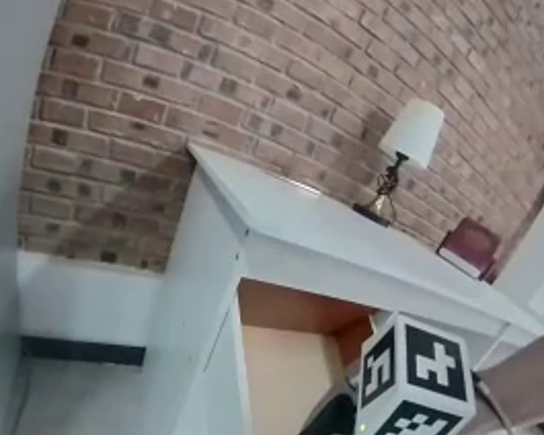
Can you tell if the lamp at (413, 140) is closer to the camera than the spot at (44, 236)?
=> No.
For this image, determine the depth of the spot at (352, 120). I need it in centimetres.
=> 97.0 cm.
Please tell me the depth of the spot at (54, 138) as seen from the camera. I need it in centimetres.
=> 68.8 cm.
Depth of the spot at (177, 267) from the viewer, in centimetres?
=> 69.3 cm.
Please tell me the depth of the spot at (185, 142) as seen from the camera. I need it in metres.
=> 0.820 m.
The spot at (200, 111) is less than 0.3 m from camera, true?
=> No.
